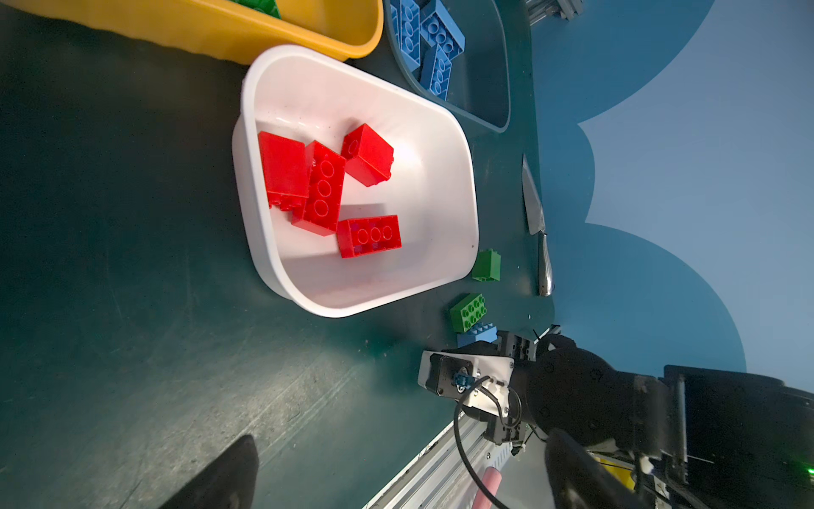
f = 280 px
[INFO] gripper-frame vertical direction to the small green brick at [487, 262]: down
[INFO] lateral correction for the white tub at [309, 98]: left
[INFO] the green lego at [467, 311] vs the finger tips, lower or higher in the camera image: higher
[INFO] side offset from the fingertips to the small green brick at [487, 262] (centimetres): right: 13.5
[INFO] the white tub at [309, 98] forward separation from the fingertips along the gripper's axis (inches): 7.5
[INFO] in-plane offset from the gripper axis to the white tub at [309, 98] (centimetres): left: 6.7, up: 10.5
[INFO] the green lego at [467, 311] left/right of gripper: right
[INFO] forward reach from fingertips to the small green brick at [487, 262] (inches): 13.1
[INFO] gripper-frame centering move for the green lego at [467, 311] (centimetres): right: 9.7, down: 13.0
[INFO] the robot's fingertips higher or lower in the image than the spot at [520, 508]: higher
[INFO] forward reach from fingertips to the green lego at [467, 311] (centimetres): 27.5
